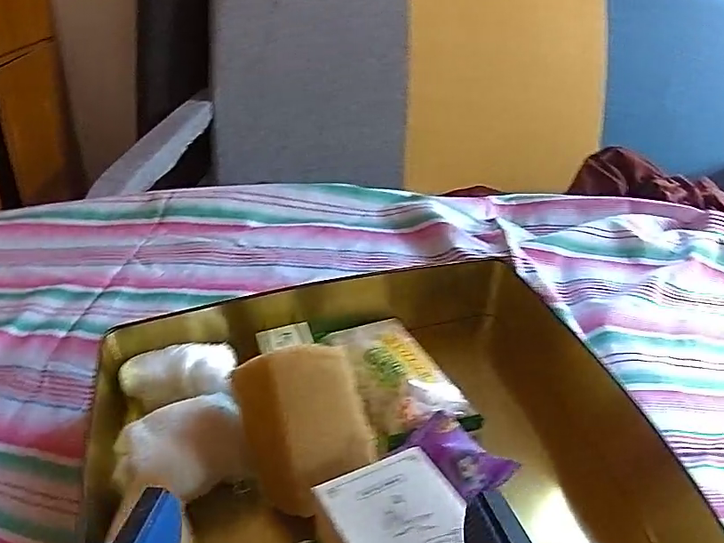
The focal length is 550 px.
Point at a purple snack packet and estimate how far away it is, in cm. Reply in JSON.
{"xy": [459, 458], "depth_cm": 25.3}
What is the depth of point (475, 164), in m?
0.955
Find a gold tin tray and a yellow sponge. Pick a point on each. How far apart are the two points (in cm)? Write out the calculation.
Gold tin tray: pixel (598, 493), depth ≈ 27.2 cm
Yellow sponge: pixel (302, 410), depth ≈ 24.5 cm
Gap in the image plane ≈ 17.3 cm
Depth gap = 27.2 − 24.5 = 2.7 cm
Distance = √(gap in the image plane² + depth gap²) = √(17.3² + 2.7²) = 17.5 cm
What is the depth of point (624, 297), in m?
0.406
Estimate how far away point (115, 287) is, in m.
0.453
